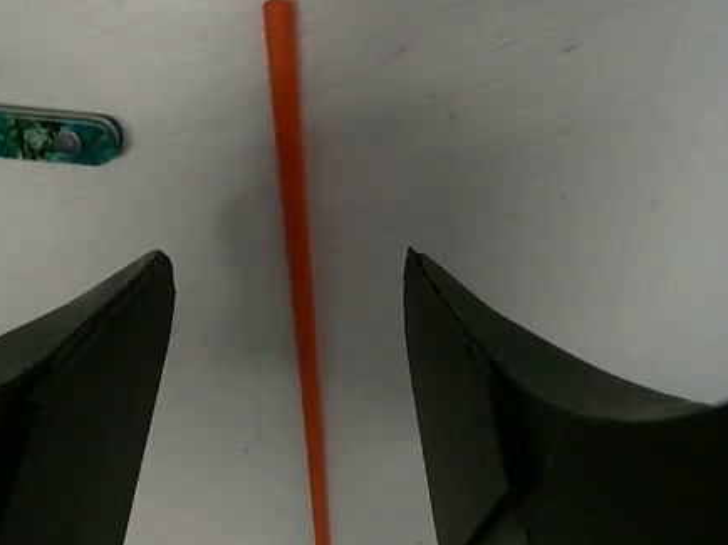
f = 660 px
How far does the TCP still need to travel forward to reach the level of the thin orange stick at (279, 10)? Close to 0.050 m.
